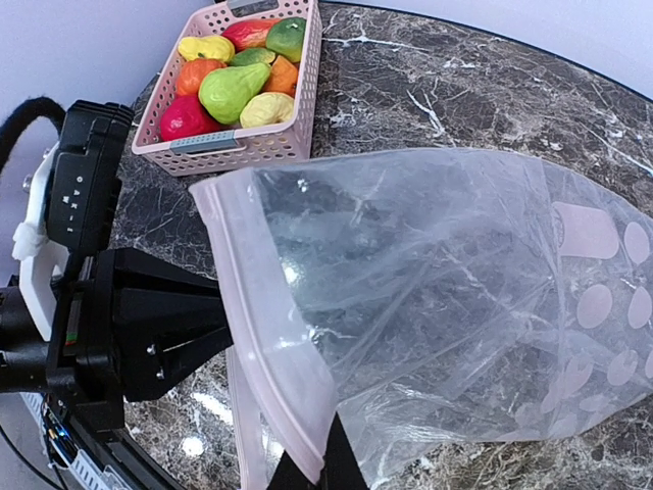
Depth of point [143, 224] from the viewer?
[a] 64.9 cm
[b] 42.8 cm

b

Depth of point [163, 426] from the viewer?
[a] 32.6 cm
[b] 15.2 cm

a

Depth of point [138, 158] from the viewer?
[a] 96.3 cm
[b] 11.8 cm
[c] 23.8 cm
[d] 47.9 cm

d

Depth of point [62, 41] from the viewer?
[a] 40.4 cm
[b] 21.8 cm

a

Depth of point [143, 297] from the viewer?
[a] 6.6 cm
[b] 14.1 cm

b

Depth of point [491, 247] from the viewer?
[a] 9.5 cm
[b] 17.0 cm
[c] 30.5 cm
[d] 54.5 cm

c

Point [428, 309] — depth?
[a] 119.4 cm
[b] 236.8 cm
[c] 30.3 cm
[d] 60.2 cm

c

